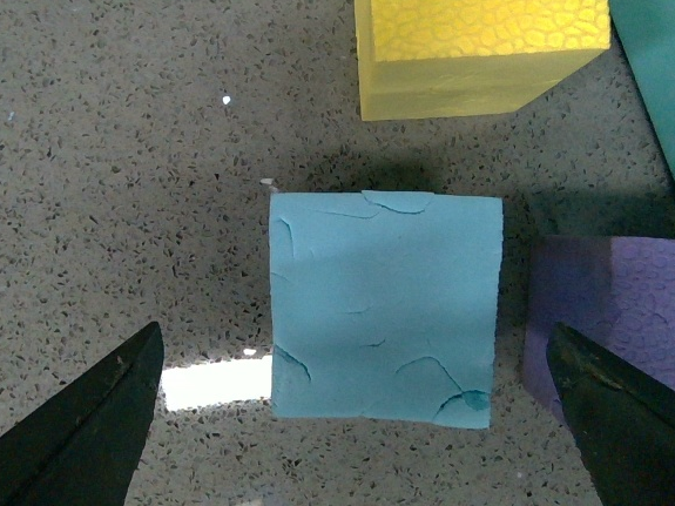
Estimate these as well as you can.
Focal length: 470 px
To point right at the yellow cube at pixel (473,27), I need to shift 32 millimeters to the right and 56 millimeters up.
Pointing the fingers straight at the purple cube at pixel (614,288) calls for a shift of 68 millimeters to the right and 0 millimeters up.
The along-axis distance from the fingertips to the purple cube at pixel (614,288) works out to 16 millimeters.
The camera sees the yellow cube at pixel (473,27) at a depth of 111 millimeters.
